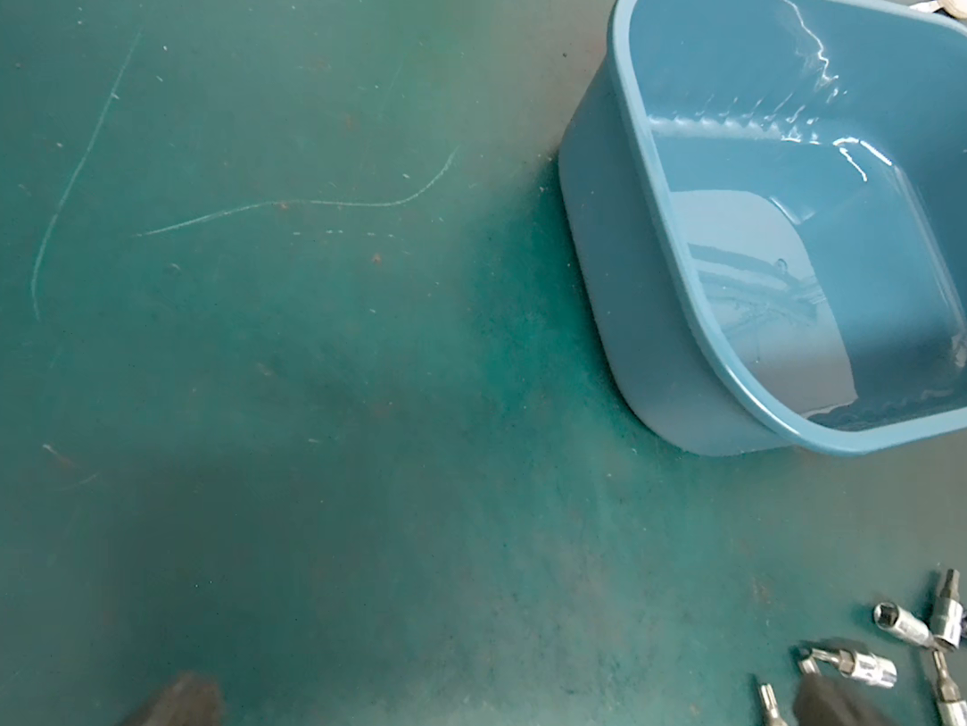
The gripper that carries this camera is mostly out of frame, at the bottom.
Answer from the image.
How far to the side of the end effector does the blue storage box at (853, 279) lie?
Right by 16.1 cm.
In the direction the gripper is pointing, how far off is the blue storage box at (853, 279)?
20.6 cm.
